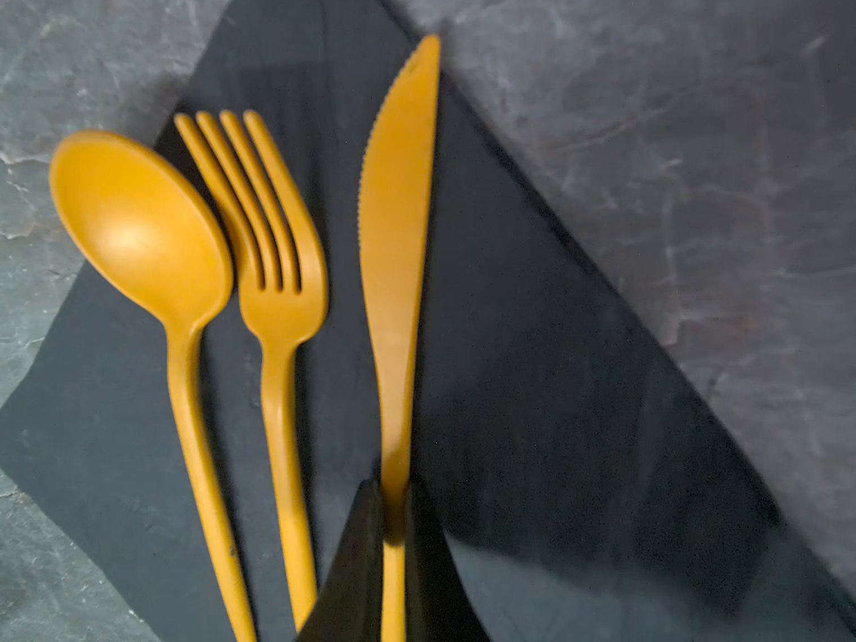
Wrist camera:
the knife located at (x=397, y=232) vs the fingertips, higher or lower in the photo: higher
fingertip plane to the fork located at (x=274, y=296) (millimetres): 16
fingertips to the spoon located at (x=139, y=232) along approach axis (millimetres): 20
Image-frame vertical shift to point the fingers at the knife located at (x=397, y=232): up
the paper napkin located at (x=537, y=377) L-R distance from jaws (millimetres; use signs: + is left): -31
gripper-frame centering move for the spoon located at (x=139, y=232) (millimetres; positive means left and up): (55, 61)
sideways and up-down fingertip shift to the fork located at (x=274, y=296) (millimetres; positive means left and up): (26, 48)
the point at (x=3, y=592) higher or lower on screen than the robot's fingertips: lower
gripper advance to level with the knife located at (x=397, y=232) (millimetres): 11
